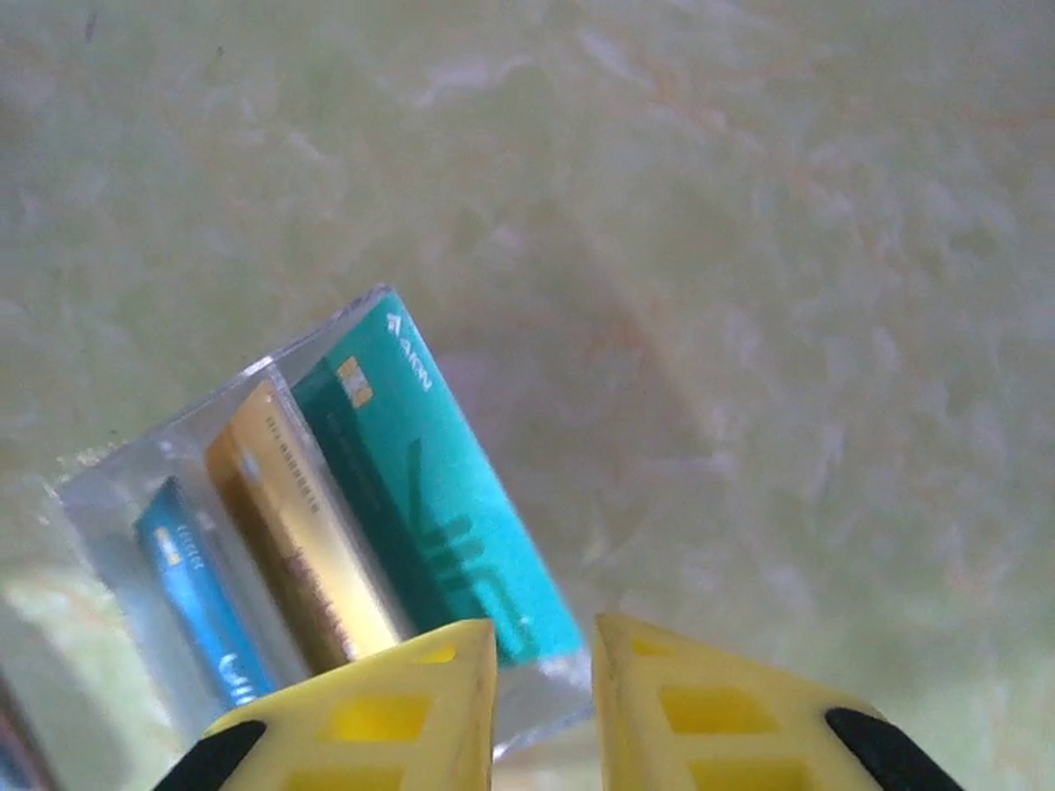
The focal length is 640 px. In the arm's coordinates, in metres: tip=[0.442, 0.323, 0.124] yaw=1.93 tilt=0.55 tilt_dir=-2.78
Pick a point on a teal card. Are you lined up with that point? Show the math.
Teal card: pixel (432, 495)
Going straight down, the gripper lands at: (544, 595)
Gap right in the picture ~ -0.025 m
Gap up in the picture ~ 0.021 m
Picture right, in the arm's axes = (cos(yaw), sin(yaw)) = (cos(1.93), sin(1.93)) = (-0.352, 0.936)
Picture up, in the arm's axes = (-sin(yaw), cos(yaw)) = (-0.936, -0.352)
Move = gap right * picture right + gap up * picture up = -0.025 * (-0.352, 0.936) + 0.021 * (-0.936, -0.352) = (-0.011, -0.031) m
New position = tip + move = (0.442, 0.323) + (-0.011, -0.031) = (0.431, 0.292) m
Distance to move = sqrt((-0.011)**2 + (-0.031)**2) = 0.033 m
Lined up (within 0.02 m)? 0.033 >= 0.02, so no
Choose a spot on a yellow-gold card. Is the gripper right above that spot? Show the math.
Yellow-gold card: pixel (305, 528)
Going straight down, the gripper lands at: (544, 595)
Gap right in the picture ~ -0.057 m
Gap up in the picture ~ 0.014 m
Picture right, in the arm's axes = (cos(yaw), sin(yaw)) = (cos(1.93), sin(1.93)) = (-0.352, 0.936)
Picture up, in the arm's axes = (-sin(yaw), cos(yaw)) = (-0.936, -0.352)
Move = gap right * picture right + gap up * picture up = -0.057 * (-0.352, 0.936) + 0.014 * (-0.936, -0.352) = (0.007, -0.058) m
New position = tip + move = (0.442, 0.323) + (0.007, -0.058) = (0.449, 0.265) m
Distance to move = sqrt(0.007**2 + (-0.058)**2) = 0.058 m
Lined up (within 0.02 m)? 0.058 >= 0.02, so no
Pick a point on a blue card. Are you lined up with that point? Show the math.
Blue card: pixel (198, 602)
Going straight down, the gripper lands at: (544, 595)
Gap right in the picture ~ -0.092 m
Gap up in the picture ~ -0.007 m
Picture right, in the arm's axes = (cos(yaw), sin(yaw)) = (cos(1.93), sin(1.93)) = (-0.352, 0.936)
Picture up, in the arm's axes = (-sin(yaw), cos(yaw)) = (-0.936, -0.352)
Move = gap right * picture right + gap up * picture up = -0.092 * (-0.352, 0.936) + (-0.007) * (-0.936, -0.352) = (0.039, -0.084) m
New position = tip + move = (0.442, 0.323) + (0.039, -0.084) = (0.481, 0.239) m
Distance to move = sqrt(0.039**2 + (-0.084)**2) = 0.093 m
Lined up (within 0.02 m)? 0.093 >= 0.02, so no
